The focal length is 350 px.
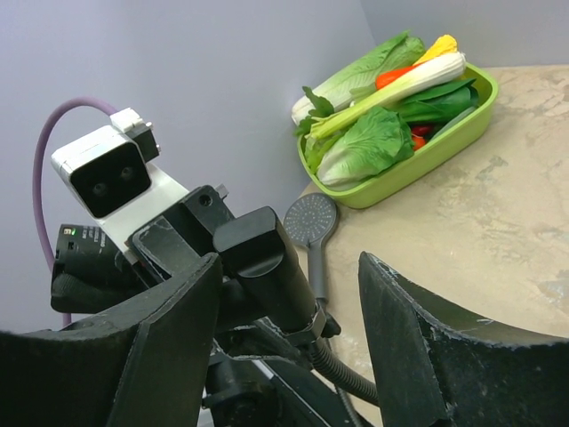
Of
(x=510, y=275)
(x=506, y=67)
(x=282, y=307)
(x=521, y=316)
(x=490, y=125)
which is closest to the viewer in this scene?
(x=282, y=307)

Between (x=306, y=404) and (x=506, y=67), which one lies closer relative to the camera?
(x=306, y=404)

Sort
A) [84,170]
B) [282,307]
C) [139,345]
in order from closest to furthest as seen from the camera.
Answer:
[139,345], [282,307], [84,170]

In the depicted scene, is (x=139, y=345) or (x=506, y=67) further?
(x=506, y=67)

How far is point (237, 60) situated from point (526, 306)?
0.615m

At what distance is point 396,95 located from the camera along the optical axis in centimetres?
61.3

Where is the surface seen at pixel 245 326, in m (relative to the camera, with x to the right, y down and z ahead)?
(-0.026, 0.061, 0.199)

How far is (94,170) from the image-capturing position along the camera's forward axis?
196 millimetres

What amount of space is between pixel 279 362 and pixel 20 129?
1.713 ft

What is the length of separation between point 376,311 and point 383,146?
1.541 feet

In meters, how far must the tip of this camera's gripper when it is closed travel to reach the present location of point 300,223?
0.549

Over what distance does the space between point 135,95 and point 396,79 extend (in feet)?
1.480

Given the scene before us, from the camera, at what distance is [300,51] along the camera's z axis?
74.3 centimetres

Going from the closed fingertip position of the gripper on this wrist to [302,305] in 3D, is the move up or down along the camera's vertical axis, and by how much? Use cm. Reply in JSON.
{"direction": "down", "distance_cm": 2.0}

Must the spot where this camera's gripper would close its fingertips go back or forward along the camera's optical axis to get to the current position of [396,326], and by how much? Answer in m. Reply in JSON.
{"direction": "back", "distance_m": 0.054}

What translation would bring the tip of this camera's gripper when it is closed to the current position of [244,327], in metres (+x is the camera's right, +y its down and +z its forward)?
(-0.026, 0.045, 0.052)

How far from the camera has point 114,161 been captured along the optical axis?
202 millimetres

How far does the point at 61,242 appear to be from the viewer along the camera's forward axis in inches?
10.41

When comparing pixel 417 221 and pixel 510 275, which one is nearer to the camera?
pixel 510 275

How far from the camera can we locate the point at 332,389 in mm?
506

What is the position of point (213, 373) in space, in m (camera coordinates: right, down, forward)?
(-0.098, 0.194, 0.439)

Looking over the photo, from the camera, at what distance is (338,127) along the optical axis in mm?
629

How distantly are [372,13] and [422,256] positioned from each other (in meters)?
0.602

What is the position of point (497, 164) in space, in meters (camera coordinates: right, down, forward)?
(0.345, -0.092, 0.581)

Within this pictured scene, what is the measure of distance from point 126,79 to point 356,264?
48.6 cm

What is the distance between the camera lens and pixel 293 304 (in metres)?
0.148

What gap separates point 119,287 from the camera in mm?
278
